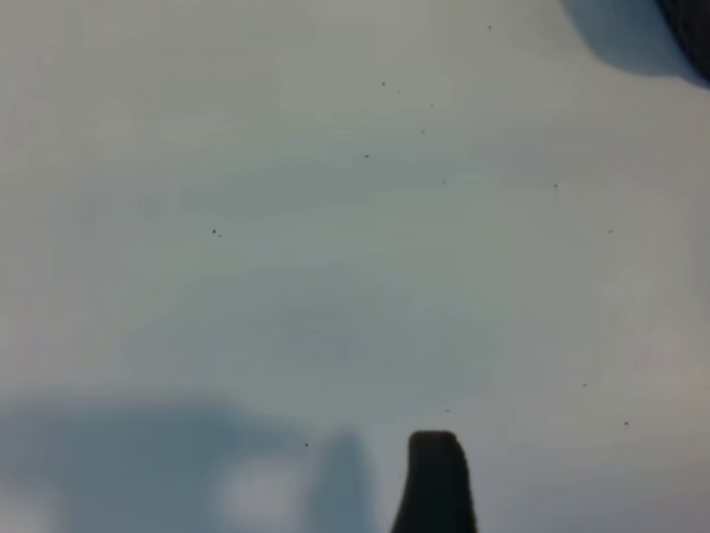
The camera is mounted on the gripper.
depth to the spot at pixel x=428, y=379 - 26cm.
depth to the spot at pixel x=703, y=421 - 25cm.
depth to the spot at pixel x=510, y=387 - 26cm.
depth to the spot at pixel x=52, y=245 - 28cm.
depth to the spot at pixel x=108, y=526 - 24cm.
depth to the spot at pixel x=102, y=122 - 30cm.
